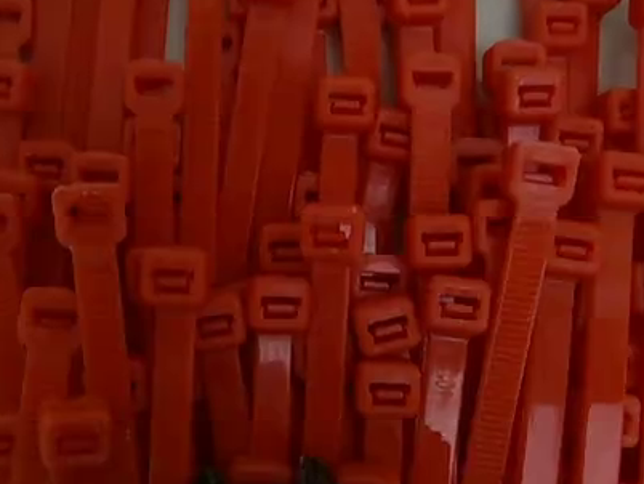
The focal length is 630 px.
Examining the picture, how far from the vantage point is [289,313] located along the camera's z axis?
3.66 inches

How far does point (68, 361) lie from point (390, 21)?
0.075 metres

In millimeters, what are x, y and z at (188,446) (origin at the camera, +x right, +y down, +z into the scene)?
(-19, 30, 88)

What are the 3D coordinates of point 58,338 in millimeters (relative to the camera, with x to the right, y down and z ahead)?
(-38, 14, 85)

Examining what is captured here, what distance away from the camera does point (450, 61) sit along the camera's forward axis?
102mm

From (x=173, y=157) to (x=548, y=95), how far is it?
0.196 feet

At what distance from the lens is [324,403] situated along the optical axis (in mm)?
92

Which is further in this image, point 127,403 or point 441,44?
point 441,44

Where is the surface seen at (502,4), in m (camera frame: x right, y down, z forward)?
(0.031, -0.042, 0.115)

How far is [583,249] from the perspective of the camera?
9.7cm

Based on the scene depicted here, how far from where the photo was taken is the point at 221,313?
9.2cm

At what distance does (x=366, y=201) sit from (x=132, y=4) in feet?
0.163

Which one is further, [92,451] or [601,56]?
[601,56]

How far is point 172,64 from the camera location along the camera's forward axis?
0.100m

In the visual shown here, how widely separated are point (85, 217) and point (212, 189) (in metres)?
0.020

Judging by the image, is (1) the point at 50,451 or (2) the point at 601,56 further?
(2) the point at 601,56

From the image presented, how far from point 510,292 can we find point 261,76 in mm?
51

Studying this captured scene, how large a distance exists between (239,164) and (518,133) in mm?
45

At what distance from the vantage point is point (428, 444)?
3.68 inches

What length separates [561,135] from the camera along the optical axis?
0.348 ft

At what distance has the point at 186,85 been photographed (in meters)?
0.100
